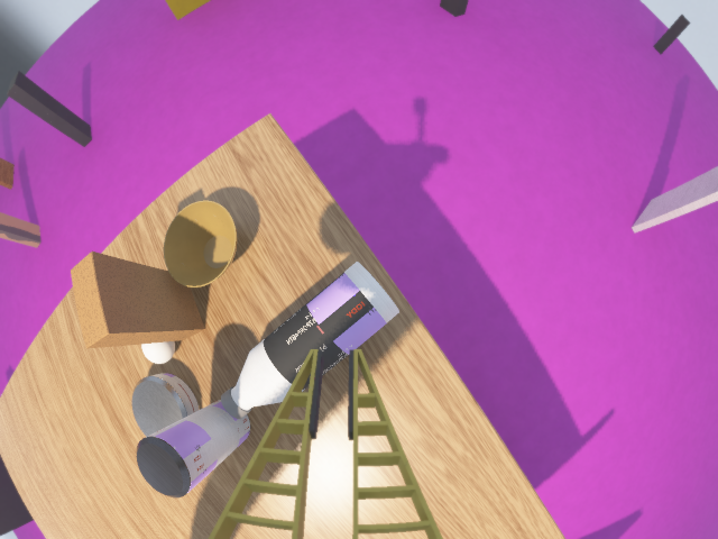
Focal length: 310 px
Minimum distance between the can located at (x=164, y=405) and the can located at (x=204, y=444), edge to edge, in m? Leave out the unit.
0.010
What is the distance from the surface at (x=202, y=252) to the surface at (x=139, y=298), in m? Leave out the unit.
0.110
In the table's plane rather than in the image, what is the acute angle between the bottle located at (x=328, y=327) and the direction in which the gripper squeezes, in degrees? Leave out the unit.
39
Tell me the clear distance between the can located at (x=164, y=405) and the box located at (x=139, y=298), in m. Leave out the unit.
0.044
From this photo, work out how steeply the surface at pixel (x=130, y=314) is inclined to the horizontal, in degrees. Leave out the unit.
90
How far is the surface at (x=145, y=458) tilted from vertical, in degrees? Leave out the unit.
90
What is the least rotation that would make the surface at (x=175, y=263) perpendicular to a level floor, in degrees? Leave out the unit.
24
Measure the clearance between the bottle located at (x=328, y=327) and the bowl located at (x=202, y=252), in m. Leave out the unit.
0.071
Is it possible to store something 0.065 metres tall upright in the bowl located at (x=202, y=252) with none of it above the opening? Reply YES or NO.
NO
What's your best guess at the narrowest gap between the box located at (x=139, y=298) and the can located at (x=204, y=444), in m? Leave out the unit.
0.077
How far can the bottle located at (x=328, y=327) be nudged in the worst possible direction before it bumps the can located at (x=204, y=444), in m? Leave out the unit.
0.006
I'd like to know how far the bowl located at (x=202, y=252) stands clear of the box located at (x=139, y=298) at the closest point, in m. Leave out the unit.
0.005
